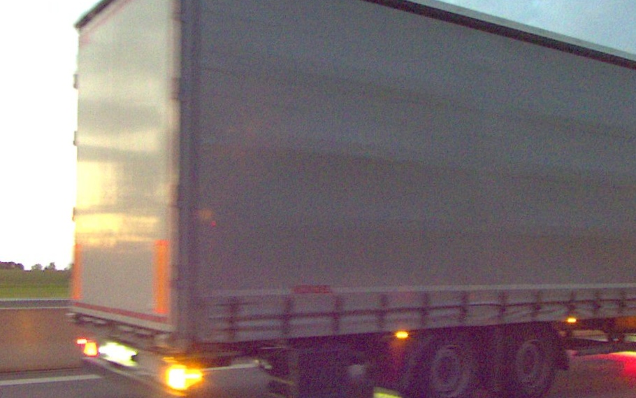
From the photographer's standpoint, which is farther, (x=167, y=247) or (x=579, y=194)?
(x=579, y=194)

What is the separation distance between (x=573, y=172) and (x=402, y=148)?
8.96 feet

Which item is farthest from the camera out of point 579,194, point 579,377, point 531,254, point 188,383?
point 579,377

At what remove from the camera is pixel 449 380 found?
717 cm

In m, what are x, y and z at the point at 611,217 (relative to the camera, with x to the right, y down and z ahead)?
(3.48, 0.25, 8.95)

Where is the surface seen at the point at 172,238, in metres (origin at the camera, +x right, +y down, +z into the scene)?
(-1.13, 0.29, 5.26)

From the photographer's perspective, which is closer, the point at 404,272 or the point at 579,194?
the point at 404,272

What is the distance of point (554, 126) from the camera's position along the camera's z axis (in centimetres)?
829

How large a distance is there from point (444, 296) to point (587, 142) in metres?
2.85

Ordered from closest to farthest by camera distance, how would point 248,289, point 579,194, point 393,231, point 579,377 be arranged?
1. point 248,289
2. point 393,231
3. point 579,194
4. point 579,377

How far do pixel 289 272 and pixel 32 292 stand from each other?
224 centimetres

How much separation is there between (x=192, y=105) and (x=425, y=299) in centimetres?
299

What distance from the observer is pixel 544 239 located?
8059 mm

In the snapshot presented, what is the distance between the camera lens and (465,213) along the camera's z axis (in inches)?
287

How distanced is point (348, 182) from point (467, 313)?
1992 millimetres

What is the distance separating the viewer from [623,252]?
8.99 metres

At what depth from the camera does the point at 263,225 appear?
18.9ft

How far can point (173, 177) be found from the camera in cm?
524

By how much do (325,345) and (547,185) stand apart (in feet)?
11.7

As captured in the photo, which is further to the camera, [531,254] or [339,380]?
[531,254]

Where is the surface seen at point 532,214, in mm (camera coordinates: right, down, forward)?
(2305, 184, 7977)

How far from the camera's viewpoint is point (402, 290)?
666 cm

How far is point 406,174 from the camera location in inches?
269
